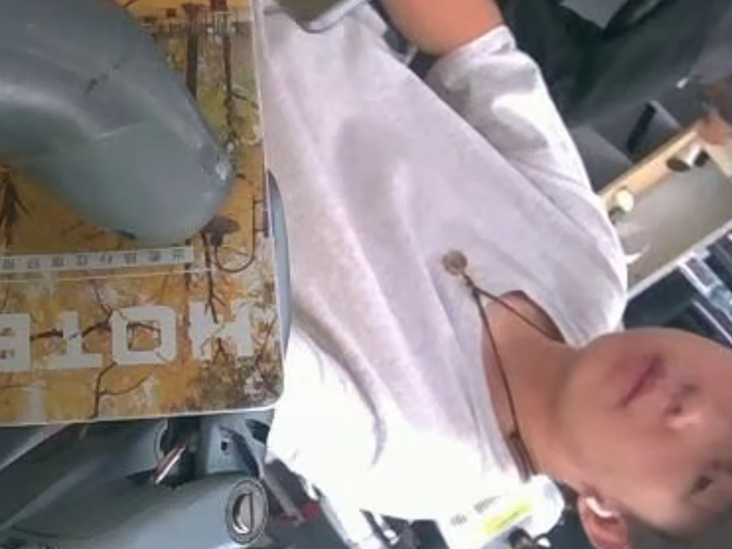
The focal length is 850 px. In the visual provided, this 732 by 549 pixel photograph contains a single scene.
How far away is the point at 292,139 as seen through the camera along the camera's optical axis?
0.643 metres

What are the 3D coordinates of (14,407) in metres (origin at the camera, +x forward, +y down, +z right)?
(0.111, 0.019, -0.049)

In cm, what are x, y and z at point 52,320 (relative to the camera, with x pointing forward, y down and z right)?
(11.4, 0.6, -4.4)

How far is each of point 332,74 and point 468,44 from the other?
16.5 cm

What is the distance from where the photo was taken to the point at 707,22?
232.1 cm

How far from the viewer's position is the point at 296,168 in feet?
2.092

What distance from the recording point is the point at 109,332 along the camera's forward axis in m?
0.116

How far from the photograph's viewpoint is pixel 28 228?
0.380 ft

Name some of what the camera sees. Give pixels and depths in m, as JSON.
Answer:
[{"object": "hotel room key card", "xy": [56, 307], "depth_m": 0.115}]

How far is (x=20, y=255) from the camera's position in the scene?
0.115 metres

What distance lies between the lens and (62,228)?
4.61 inches

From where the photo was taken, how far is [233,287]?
0.122m
